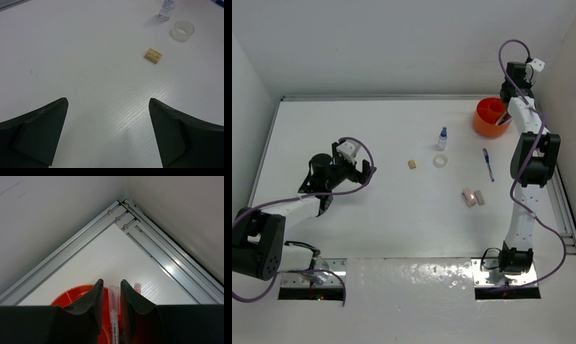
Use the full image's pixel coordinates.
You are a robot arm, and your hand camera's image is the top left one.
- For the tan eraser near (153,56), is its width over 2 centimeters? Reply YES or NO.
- YES
